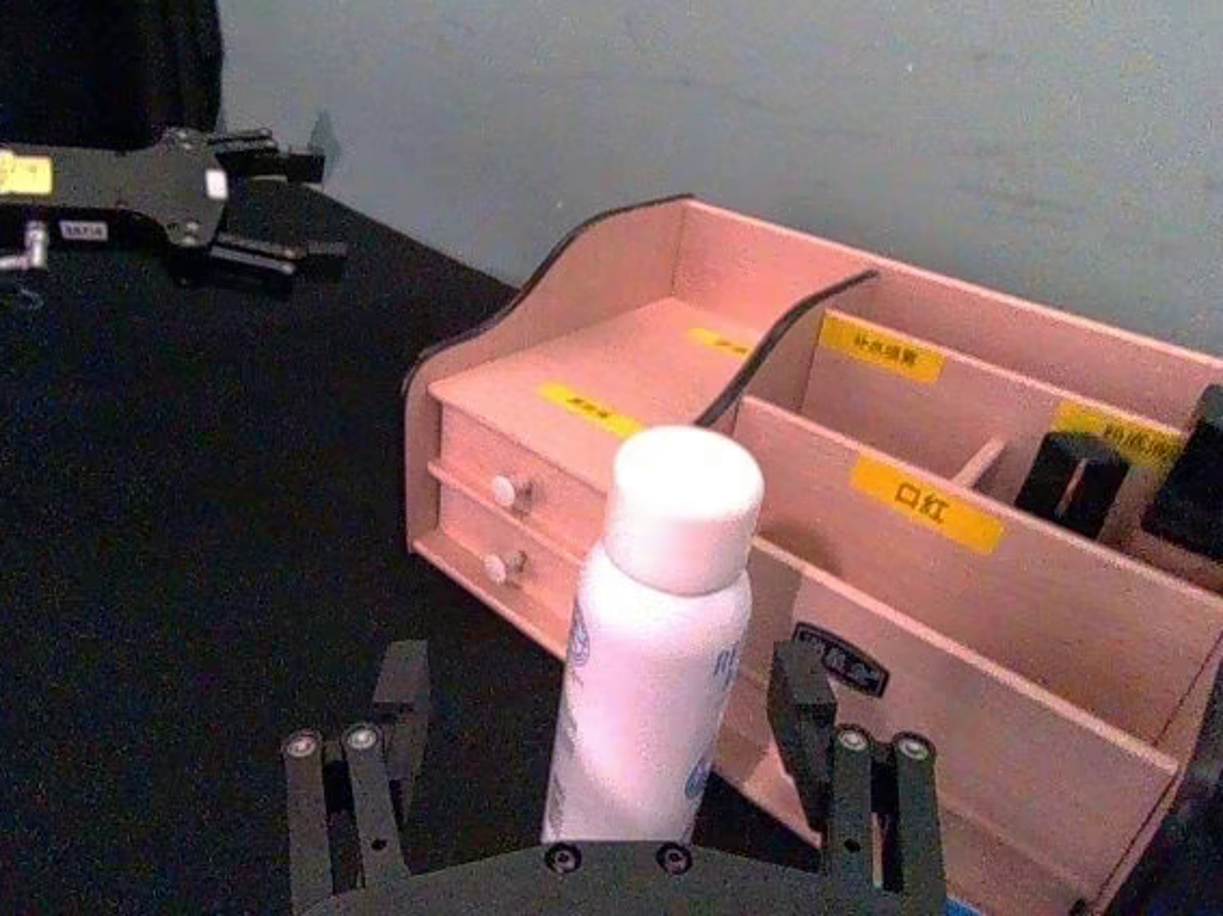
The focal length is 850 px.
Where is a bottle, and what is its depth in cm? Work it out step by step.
Position in the image: (660, 618)
Edges: (573, 626), (739, 654)
Apparent span = sqrt((739 - 573)^2 + (654 - 626)^2) = 168 px
Physical span ≈ 4.1 cm
Distance from the camera = focal length * physical span / apparent span = 850 * 4.1 / 168 = 20.7 cm
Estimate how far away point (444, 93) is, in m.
0.692
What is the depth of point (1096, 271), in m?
0.391
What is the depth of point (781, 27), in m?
0.467
